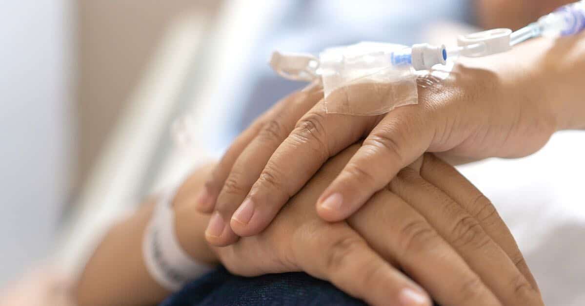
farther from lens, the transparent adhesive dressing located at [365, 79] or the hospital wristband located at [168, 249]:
the hospital wristband
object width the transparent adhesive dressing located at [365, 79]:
4 centimeters
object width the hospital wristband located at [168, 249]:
2 centimeters
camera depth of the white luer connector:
39 centimeters
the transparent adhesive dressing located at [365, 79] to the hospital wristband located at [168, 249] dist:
15 centimeters
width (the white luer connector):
1 centimeter
